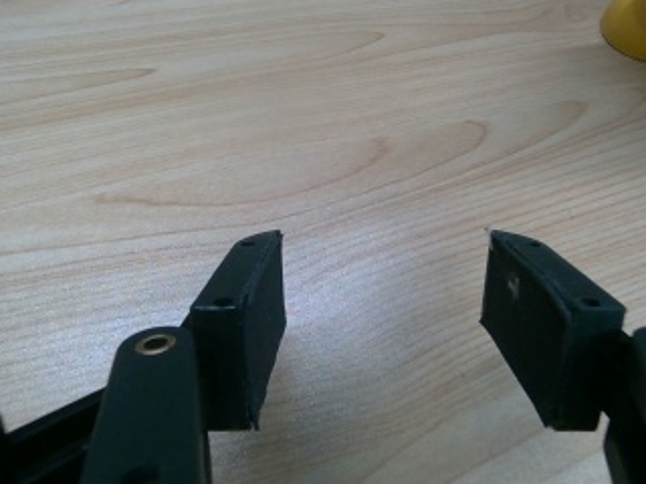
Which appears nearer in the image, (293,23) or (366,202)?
(366,202)

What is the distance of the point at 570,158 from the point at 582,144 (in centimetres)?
1.1

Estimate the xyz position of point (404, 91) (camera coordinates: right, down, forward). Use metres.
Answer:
(0.033, -0.061, 0.176)

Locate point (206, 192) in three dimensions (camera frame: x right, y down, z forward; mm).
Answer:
(-38, -16, 145)

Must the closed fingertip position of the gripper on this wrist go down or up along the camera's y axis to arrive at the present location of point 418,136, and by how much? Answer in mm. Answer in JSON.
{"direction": "up", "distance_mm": 48}

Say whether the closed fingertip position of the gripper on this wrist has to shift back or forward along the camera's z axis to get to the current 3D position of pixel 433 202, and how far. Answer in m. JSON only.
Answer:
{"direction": "forward", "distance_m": 0.035}

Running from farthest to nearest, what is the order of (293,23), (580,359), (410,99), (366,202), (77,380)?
(293,23) → (410,99) → (366,202) → (77,380) → (580,359)

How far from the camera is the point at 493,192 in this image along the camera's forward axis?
0.15m

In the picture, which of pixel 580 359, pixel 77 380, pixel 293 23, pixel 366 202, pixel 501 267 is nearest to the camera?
pixel 580 359

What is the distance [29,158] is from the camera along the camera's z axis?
0.15 m

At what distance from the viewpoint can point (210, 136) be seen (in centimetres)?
15.7

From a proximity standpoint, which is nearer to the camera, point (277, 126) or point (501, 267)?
point (501, 267)

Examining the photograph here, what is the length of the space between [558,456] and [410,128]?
0.12 m

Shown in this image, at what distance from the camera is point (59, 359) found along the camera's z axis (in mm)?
115

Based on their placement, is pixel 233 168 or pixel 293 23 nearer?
pixel 233 168

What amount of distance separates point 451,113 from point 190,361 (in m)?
0.14

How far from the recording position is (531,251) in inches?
3.41

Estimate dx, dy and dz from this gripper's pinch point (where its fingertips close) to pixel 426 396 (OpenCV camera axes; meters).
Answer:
(0.013, 0.033, 0.001)

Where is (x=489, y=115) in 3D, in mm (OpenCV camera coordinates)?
(67, -51, 172)

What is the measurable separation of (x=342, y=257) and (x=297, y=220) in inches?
0.75

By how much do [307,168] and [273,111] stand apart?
0.03 meters

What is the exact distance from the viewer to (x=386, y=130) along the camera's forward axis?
16.4 cm

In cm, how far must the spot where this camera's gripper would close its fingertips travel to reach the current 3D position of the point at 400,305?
2.0

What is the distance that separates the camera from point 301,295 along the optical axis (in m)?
0.13

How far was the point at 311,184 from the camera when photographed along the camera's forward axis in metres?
0.15

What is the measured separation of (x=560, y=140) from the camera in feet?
0.55

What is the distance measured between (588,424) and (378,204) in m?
0.09
